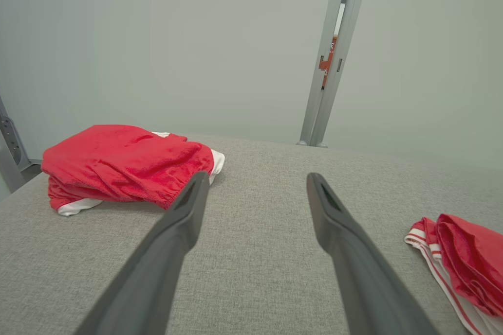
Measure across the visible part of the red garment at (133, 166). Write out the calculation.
Actual size ≈ 18.4 cm
Endpoints: (41, 168), (213, 165)
Size in the image = √((213 − 41)² + (168 − 165)²) = 172 px
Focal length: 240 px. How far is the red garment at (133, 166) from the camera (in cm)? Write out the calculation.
Depth = focal length × actual size ÷ size in the image = 240 × 18.4 ÷ 172 = 25.7 cm
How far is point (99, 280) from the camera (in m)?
0.197
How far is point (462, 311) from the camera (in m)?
0.195
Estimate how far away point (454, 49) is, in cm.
62.6
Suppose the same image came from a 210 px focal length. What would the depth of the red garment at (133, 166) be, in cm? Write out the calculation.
Depth = focal length × actual size ÷ size in the image = 210 × 18.4 ÷ 172 = 22.5 cm
